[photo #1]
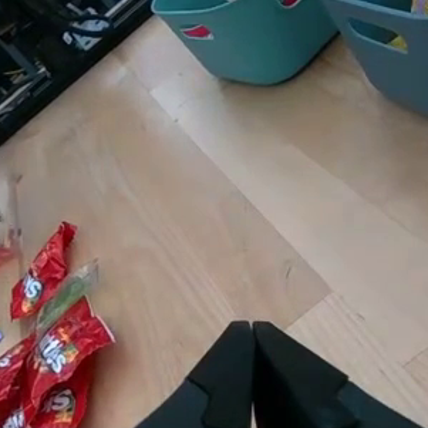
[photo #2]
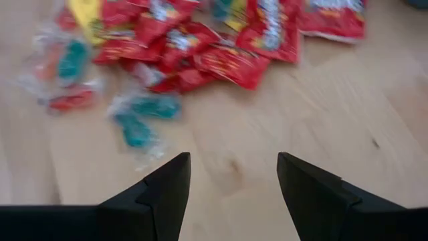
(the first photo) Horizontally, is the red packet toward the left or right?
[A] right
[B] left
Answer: B
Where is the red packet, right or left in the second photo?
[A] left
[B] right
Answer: B
